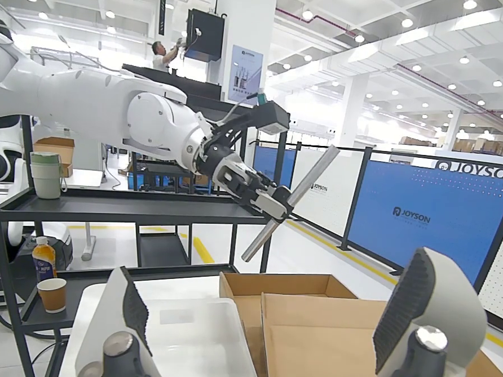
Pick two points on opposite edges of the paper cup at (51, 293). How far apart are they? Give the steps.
True span ≈ 10.9 cm
Edge pixels: (51, 278), (51, 313)
Span in the image = 313 - 278 = 35 px
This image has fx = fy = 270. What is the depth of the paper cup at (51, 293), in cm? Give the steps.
Depth = focal length · true span / span in the image = 270 · 10.9 / 35 = 84.1 cm
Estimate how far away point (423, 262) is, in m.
0.089
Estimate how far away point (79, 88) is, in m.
0.386
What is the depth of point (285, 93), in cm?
498.9
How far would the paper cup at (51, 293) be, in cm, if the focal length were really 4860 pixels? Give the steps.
Depth = focal length · true span / span in the image = 4860 · 10.9 / 35 = 1513.5 cm
